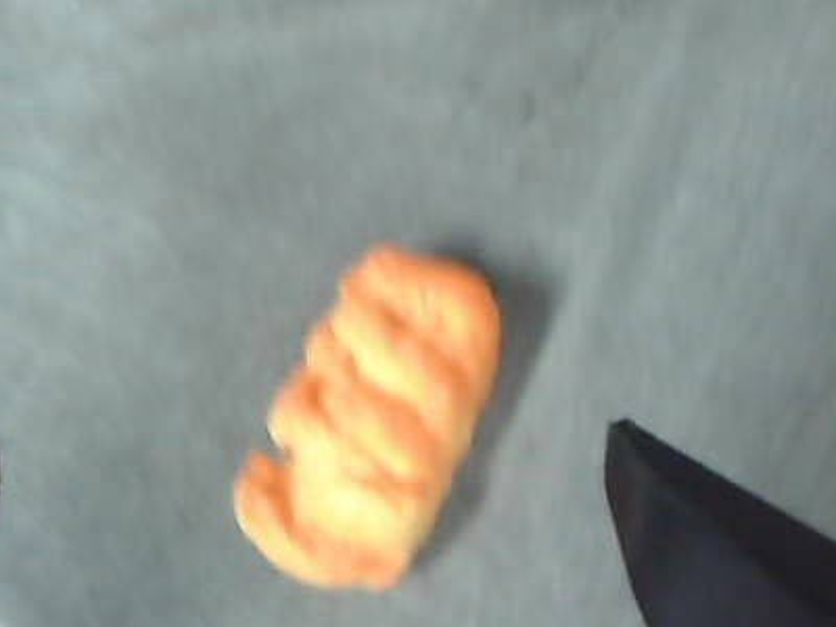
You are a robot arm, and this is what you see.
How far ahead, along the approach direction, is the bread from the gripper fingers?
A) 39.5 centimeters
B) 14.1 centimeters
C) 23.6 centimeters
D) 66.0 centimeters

B

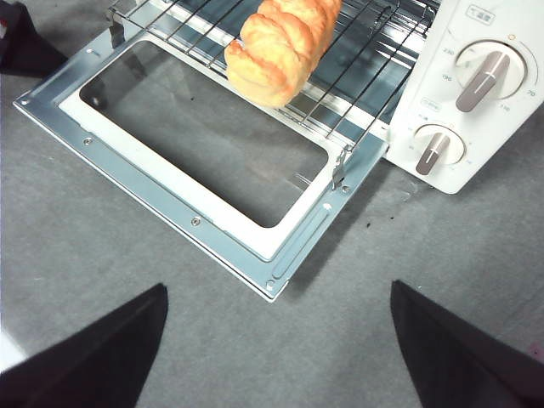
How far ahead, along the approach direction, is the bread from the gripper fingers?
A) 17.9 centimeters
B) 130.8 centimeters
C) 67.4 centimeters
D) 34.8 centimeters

A

